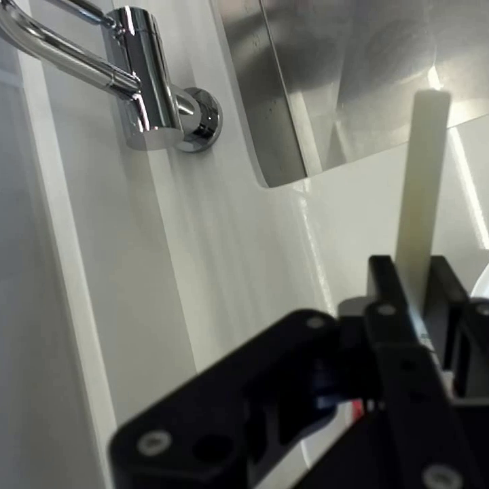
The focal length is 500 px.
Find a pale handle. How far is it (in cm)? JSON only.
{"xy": [424, 176], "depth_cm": 15.1}
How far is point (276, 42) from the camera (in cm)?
59.2
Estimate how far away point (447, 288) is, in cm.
14.3
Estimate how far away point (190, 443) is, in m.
0.08
